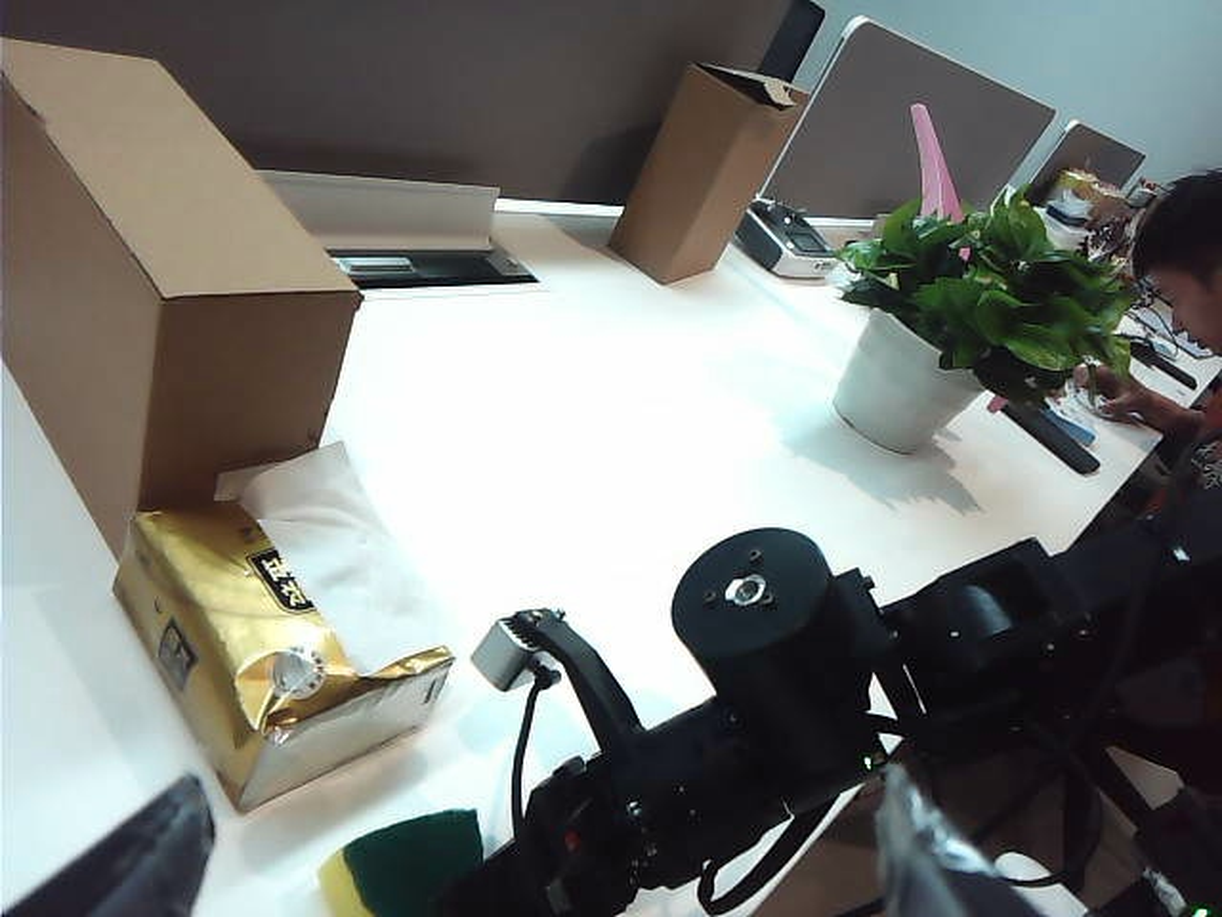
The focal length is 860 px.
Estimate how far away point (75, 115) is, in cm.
42.3
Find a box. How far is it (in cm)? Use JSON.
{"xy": [180, 316], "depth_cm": 36.0}
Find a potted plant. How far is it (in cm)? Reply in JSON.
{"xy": [974, 300], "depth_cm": 84.7}
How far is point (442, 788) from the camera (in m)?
0.431
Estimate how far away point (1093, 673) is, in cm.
31.5
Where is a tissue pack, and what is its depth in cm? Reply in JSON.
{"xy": [270, 692], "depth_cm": 36.7}
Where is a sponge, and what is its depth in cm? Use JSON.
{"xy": [392, 870], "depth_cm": 36.2}
